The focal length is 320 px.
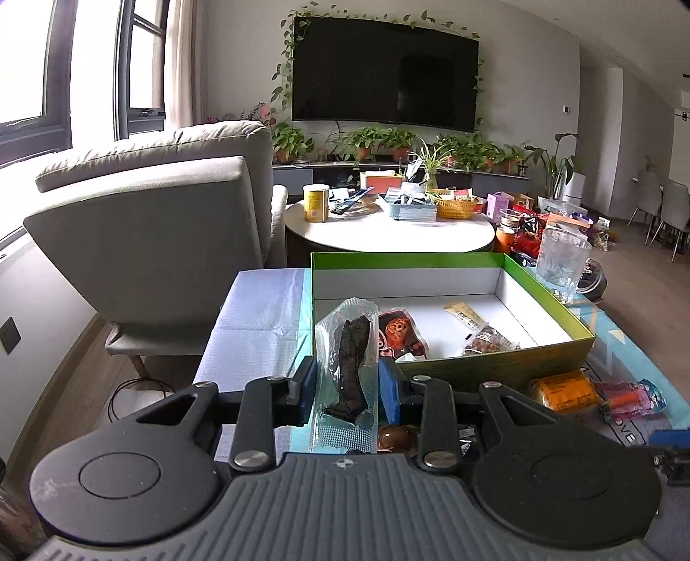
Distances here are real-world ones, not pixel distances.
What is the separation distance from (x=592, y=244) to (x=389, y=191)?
237.9 centimetres

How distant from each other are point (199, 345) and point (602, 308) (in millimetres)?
2032

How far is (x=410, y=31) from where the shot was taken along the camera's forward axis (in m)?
2.001

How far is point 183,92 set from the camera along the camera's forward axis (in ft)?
5.804

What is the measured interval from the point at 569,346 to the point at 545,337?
0.090 m

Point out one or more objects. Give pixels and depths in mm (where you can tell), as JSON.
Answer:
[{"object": "clear packet", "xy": [346, 380]}, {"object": "green box", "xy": [496, 367], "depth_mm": 243}]

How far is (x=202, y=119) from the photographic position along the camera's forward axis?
82.26 inches

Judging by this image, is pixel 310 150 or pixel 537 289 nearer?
pixel 537 289

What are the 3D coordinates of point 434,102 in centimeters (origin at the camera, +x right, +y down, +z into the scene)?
(76.8, -159.5, 234.9)

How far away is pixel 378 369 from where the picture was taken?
0.459ft

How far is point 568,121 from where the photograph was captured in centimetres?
253.3

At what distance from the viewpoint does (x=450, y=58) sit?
2140mm

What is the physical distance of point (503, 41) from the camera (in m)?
2.067

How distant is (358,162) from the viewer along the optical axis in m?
2.390

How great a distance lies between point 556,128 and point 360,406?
374.3 centimetres

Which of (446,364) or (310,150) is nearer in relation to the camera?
(446,364)

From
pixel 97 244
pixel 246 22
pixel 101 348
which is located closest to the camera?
pixel 97 244

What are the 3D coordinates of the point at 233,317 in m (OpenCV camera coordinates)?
(-0.140, 0.035, 0.394)
